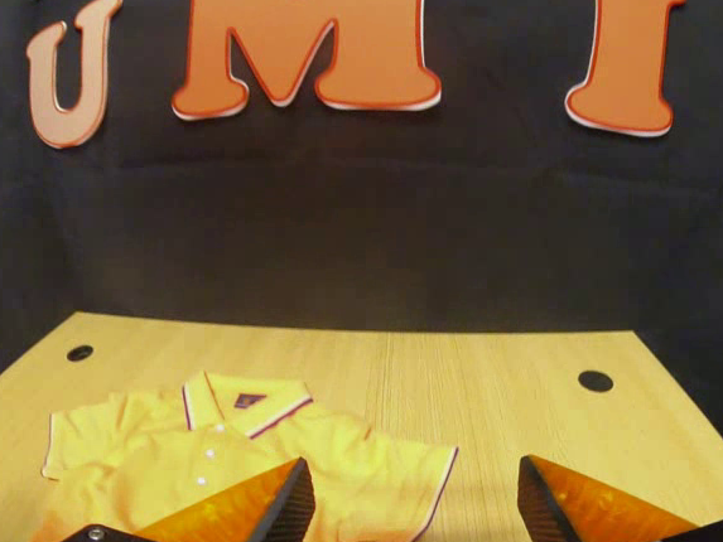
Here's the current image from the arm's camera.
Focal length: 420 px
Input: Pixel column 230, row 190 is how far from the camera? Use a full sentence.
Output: The estimated depth of pixel column 230, row 190 from the camera is 52.4 centimeters.
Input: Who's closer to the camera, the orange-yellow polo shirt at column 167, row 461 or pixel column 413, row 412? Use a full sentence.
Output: Comparing the orange-yellow polo shirt at column 167, row 461 with pixel column 413, row 412, the nearer to the camera is the orange-yellow polo shirt at column 167, row 461.
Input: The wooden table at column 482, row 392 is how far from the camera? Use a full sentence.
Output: The estimated depth of the wooden table at column 482, row 392 from the camera is 46.8 centimeters.
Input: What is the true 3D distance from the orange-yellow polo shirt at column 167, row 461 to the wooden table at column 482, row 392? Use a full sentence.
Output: The 3D distance between the orange-yellow polo shirt at column 167, row 461 and the wooden table at column 482, row 392 comes to 38.6 centimeters.
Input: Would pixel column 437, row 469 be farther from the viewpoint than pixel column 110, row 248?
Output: no
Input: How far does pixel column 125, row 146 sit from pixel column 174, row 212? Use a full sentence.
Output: The distance separating pixel column 174, row 212 and pixel column 125, row 146 is roughly 14.4 centimeters.
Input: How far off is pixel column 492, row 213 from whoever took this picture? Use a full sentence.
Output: The depth at pixel column 492, row 213 is 48.8 centimeters.
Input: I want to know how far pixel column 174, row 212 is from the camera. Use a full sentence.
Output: From the lens, pixel column 174, row 212 is about 55.6 centimeters away.
